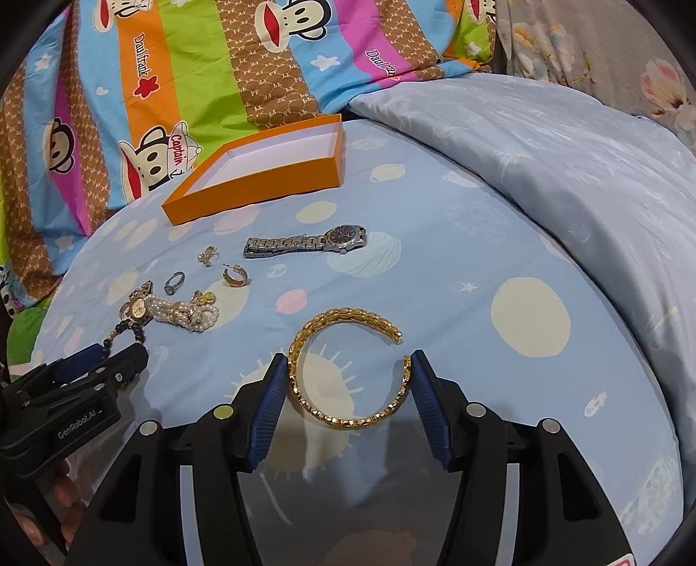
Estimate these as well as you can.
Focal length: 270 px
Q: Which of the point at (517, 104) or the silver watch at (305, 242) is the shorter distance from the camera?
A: silver watch at (305, 242)
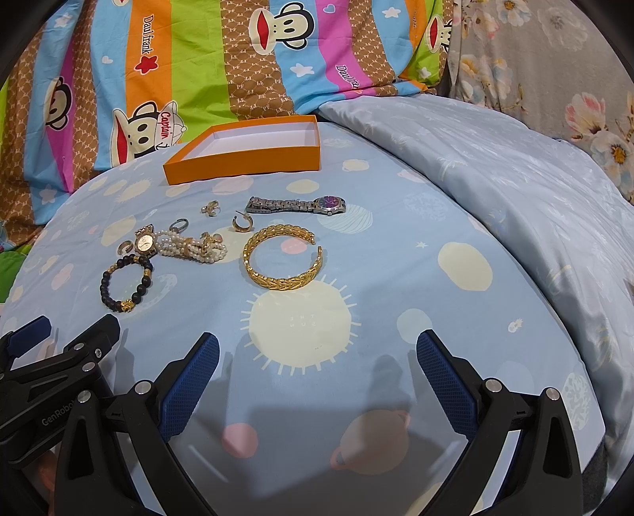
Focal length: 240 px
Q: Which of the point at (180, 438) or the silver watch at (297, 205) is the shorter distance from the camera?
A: point at (180, 438)
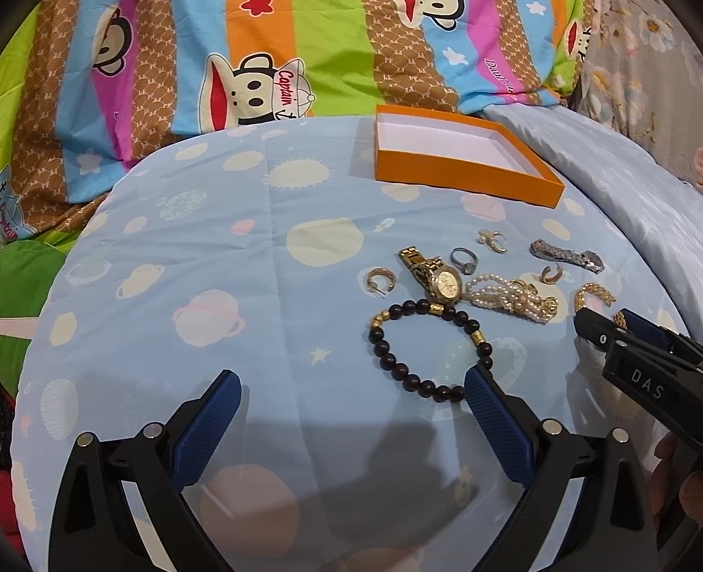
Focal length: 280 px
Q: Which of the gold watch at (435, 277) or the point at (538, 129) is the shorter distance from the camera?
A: gold watch at (435, 277)
